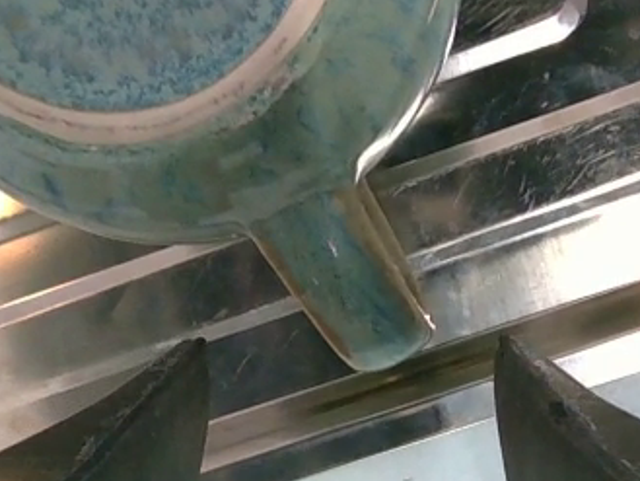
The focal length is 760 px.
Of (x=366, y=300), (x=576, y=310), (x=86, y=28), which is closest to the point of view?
(x=86, y=28)

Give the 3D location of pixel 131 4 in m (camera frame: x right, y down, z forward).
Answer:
(-0.028, -0.035, 0.115)

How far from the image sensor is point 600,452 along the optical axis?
8.7 centimetres

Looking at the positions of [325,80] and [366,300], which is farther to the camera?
[366,300]

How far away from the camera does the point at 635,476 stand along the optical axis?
8.0 centimetres

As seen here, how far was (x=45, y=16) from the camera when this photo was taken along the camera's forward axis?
0.117 metres

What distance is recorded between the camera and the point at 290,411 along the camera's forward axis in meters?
0.204

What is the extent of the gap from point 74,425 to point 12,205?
0.402ft

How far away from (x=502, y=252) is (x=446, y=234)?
0.050 feet

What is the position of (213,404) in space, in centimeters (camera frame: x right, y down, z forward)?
(-2.9, 4.4, 20.7)

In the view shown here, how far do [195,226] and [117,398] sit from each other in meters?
0.033

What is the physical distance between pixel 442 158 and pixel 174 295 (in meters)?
0.080

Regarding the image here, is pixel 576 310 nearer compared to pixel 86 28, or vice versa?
pixel 86 28

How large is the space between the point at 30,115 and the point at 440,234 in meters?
0.108

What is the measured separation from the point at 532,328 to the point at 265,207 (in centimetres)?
9.5

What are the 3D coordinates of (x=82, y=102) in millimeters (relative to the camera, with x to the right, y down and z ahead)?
(-36, -21, 118)

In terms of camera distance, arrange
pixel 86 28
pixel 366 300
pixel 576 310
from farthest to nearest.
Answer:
1. pixel 576 310
2. pixel 366 300
3. pixel 86 28

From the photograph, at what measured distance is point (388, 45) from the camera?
0.121 meters

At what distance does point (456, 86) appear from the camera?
19.1 cm

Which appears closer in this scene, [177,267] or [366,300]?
[366,300]

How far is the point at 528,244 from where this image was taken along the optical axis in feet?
0.633

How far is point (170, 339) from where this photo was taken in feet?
0.679

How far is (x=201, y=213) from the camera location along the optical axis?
5.09 inches
